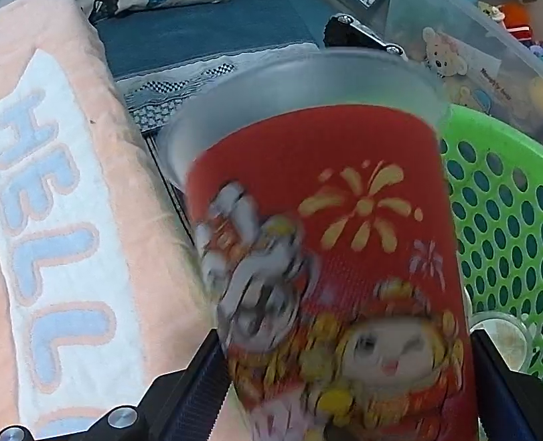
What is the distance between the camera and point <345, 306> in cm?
7.4
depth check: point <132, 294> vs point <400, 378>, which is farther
point <132, 294>
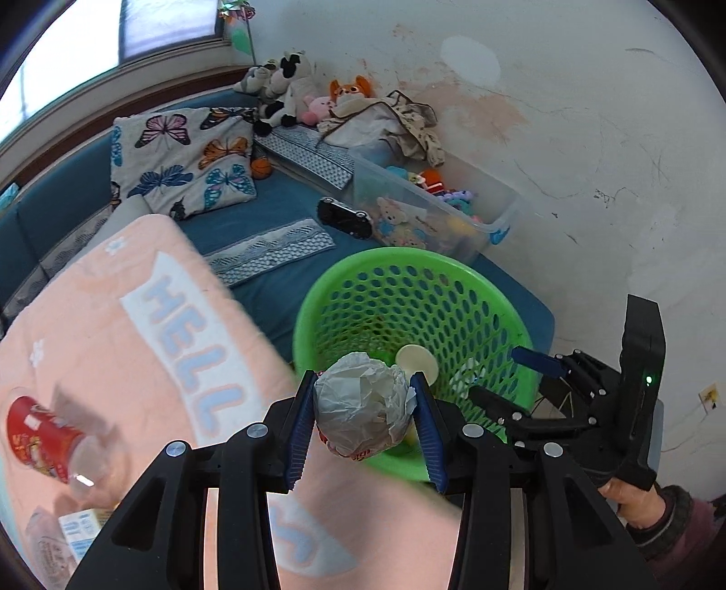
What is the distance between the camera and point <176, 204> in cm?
73.8
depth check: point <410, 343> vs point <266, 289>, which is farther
point <266, 289>
